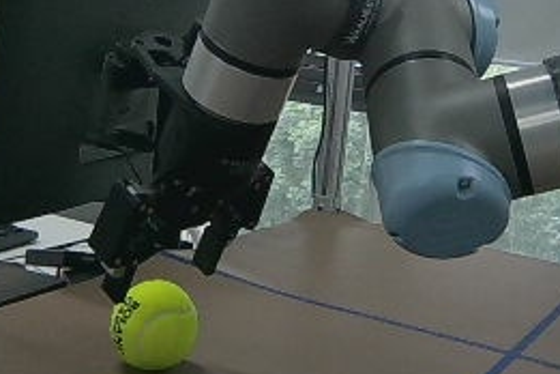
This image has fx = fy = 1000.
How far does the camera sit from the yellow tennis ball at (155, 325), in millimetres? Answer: 758mm, roughly.
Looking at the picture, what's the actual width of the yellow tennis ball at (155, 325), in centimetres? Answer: Just about 6.7cm.
